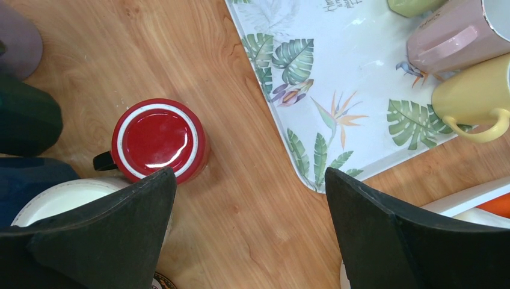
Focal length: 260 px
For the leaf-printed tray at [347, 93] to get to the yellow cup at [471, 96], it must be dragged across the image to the right.
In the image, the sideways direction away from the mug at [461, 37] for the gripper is left.
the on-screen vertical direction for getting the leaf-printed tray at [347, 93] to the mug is up
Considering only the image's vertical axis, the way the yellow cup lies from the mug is down.
